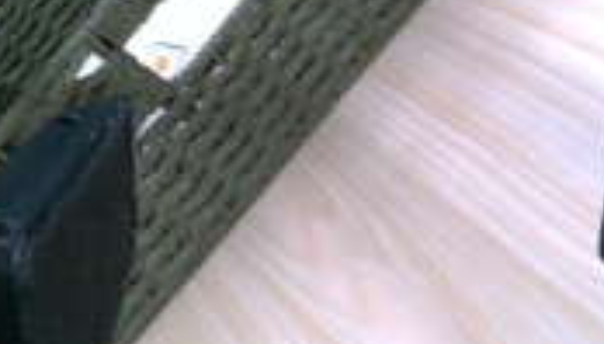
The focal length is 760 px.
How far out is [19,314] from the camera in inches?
2.70

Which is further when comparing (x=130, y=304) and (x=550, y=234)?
(x=130, y=304)

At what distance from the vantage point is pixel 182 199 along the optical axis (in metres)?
0.34

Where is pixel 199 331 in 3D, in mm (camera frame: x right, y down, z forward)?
(-46, 71, 350)

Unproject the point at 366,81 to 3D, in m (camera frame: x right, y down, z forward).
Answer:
(0.030, -0.043, 0.355)

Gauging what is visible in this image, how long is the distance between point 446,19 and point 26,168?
284mm

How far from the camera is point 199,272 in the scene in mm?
367

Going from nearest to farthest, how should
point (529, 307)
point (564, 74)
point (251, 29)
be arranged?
point (529, 307), point (564, 74), point (251, 29)

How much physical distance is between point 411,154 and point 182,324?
134mm

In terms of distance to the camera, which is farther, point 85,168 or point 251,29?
point 251,29

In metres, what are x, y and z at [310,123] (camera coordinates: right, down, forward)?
(0.004, -0.023, 0.356)

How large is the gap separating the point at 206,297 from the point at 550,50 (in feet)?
0.61

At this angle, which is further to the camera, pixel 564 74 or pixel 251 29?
pixel 251 29

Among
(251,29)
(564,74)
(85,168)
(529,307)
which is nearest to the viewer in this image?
(85,168)

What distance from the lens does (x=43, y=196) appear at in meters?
0.07

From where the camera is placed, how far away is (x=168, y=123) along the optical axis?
321 mm

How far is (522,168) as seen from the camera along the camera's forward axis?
0.929 ft

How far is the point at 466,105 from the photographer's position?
0.31 meters

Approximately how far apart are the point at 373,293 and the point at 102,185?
0.22 m

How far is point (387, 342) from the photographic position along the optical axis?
0.29 metres

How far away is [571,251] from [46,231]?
221 millimetres

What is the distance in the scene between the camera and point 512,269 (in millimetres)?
269

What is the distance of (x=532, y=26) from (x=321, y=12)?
9.0cm
